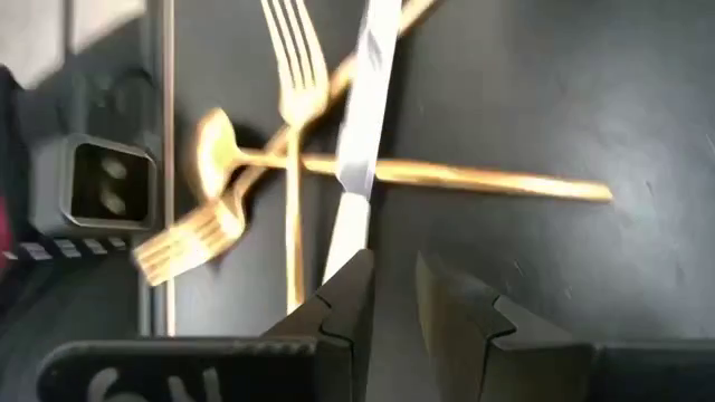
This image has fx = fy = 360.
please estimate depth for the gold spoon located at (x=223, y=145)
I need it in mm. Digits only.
170
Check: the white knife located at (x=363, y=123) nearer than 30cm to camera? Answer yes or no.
Yes.
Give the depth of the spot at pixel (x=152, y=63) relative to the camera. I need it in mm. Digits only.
234
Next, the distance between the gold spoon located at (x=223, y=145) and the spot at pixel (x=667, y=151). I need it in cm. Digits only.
17.5
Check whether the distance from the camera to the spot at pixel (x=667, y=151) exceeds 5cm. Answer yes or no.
Yes.
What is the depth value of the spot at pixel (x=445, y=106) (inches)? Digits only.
6.1
